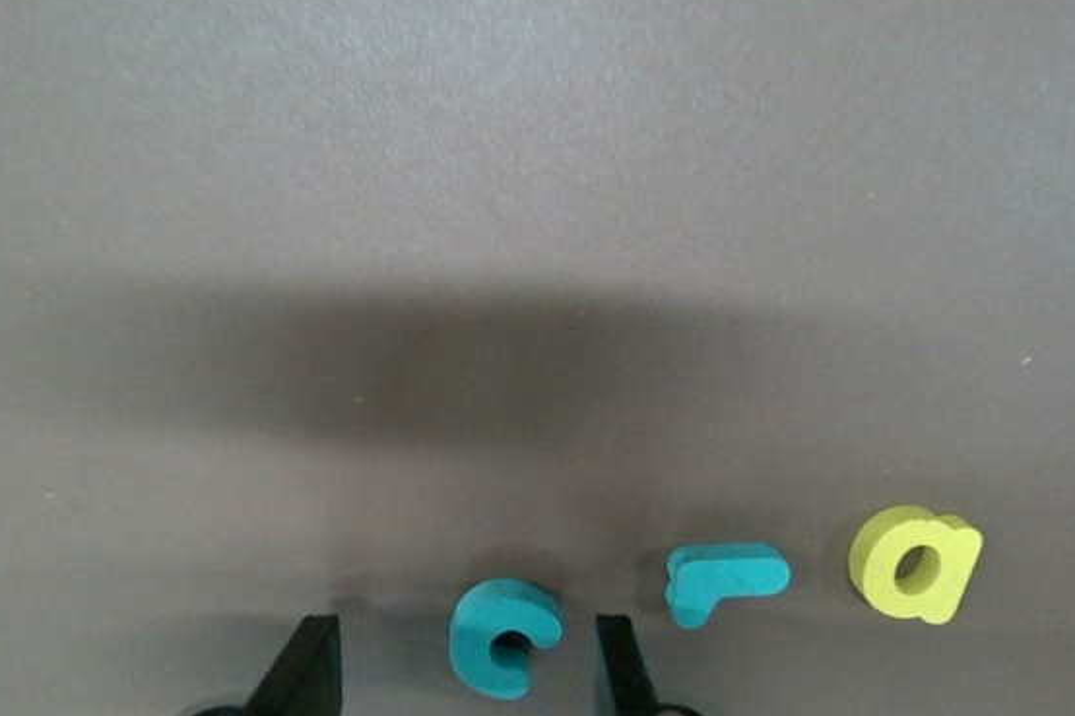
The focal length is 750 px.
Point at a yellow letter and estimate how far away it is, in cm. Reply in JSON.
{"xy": [947, 544], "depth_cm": 16.4}
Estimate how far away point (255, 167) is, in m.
0.142
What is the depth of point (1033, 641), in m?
0.177
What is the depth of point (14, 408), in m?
0.148
